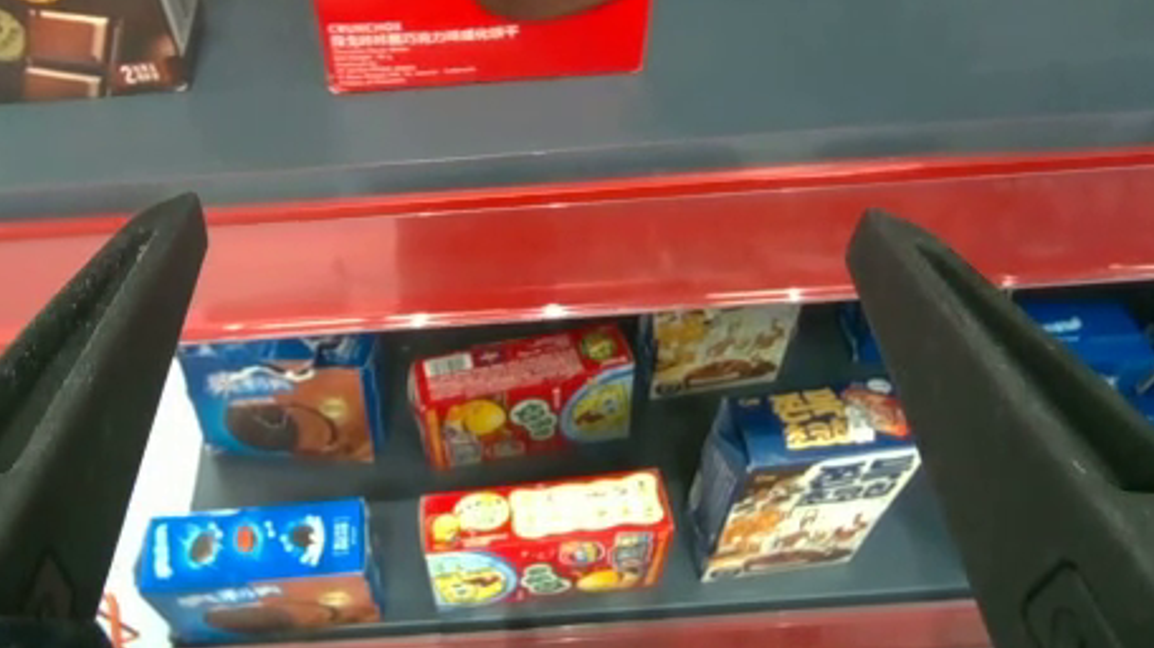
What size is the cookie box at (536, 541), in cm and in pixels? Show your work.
Actual span ≈ 14.1 cm
Opposite edges: (426, 553), (670, 527)
Span in pixels = √((670 − 426)² + (553 − 527)²) = 245 px
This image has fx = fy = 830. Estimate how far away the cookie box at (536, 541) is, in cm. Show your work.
Distance from the camera = focal length × actual span ÷ span in pixels = 830 × 14.1 ÷ 245 = 47.8 cm
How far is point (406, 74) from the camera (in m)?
0.257
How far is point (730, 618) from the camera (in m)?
0.512
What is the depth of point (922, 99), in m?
0.244
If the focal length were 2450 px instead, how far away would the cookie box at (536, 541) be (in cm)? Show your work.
Distance from the camera = focal length × actual span ÷ span in pixels = 2450 × 14.1 ÷ 245 = 141.0 cm
